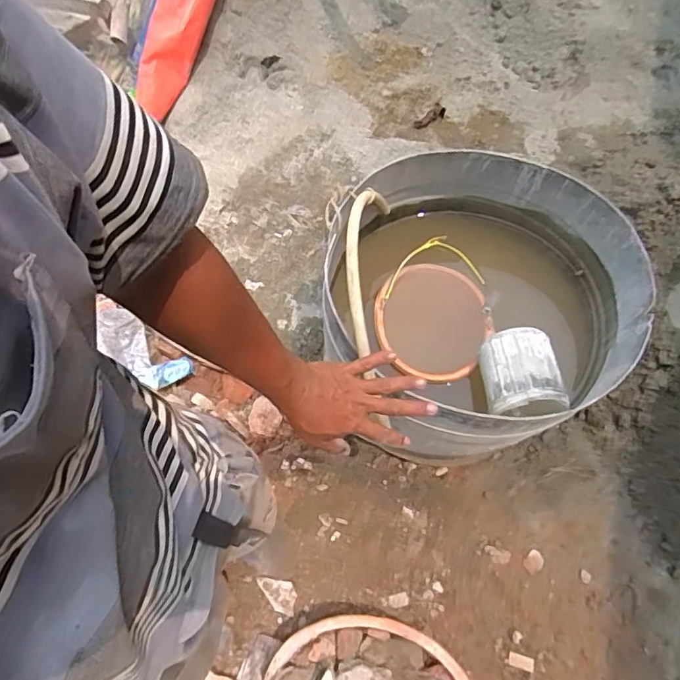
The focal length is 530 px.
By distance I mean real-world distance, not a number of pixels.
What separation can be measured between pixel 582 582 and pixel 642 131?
4.143ft

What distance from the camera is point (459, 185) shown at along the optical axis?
1129mm

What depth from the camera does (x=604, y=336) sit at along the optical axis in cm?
108.5

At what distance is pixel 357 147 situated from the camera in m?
1.556

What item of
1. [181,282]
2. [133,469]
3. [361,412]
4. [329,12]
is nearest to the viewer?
[133,469]

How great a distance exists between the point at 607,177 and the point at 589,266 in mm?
449

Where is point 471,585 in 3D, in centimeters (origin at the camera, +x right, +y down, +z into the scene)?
(29.0, 54.0, 116.0)

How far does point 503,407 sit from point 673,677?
2.375 feet

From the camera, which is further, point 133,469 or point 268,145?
point 268,145

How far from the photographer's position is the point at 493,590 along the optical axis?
115.4cm

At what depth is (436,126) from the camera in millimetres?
1594

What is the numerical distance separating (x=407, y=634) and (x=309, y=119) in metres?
1.368

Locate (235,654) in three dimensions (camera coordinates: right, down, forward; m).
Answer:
(-0.220, 0.665, 1.115)

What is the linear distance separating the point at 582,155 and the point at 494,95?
0.332 m

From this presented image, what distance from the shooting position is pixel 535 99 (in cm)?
161.4

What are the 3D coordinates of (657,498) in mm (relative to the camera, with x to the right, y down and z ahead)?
(711, 355, 1180)

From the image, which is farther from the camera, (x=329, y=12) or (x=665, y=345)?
(x=329, y=12)

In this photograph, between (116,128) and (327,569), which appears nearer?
(116,128)

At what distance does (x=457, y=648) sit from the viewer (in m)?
1.112

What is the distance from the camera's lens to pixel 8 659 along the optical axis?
0.263m

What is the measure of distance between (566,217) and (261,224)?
2.527 feet

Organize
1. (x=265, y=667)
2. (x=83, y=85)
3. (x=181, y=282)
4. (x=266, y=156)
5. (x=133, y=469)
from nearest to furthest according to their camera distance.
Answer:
1. (x=83, y=85)
2. (x=133, y=469)
3. (x=181, y=282)
4. (x=265, y=667)
5. (x=266, y=156)

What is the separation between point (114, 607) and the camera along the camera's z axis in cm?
30.0
